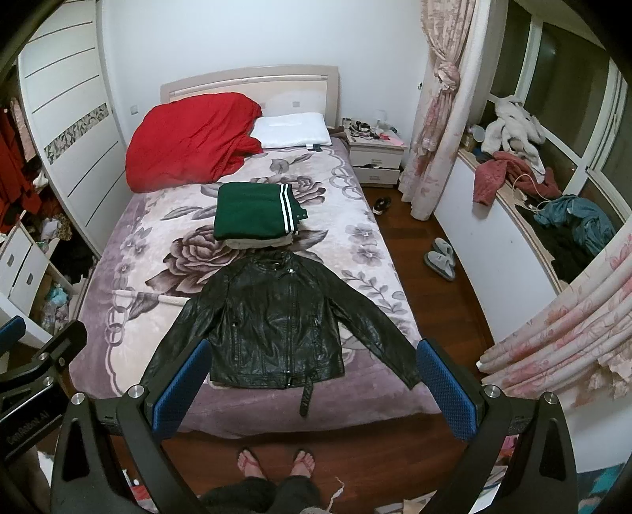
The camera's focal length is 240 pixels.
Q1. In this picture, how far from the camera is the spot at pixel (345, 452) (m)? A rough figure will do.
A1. 0.93 meters

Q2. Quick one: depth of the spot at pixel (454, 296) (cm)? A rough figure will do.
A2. 157 centimeters

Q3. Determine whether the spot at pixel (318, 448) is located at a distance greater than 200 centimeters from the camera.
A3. no

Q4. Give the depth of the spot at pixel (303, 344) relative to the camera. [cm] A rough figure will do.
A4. 78 centimeters

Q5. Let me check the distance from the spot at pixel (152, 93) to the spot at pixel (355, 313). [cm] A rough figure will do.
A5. 232 centimeters

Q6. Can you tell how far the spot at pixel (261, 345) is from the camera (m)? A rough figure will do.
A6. 0.76 meters

